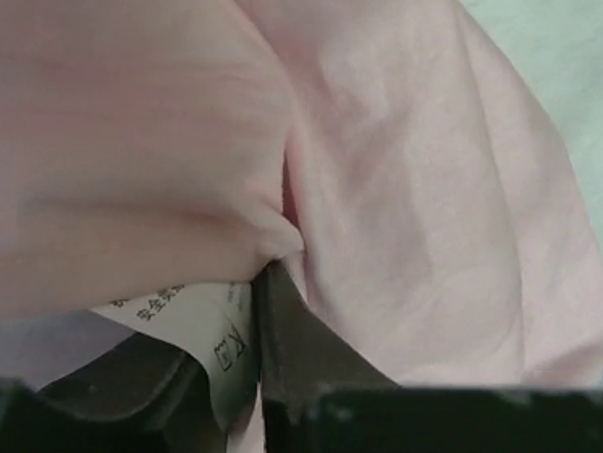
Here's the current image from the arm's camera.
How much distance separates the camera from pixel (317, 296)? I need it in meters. 0.152 m
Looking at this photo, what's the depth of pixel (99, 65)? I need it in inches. 4.6 in
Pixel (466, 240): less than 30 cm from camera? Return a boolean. True
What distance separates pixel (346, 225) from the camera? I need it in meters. 0.150 m
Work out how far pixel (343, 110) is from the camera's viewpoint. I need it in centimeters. 13.9 cm
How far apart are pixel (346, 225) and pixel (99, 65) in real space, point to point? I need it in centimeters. 6.6 cm
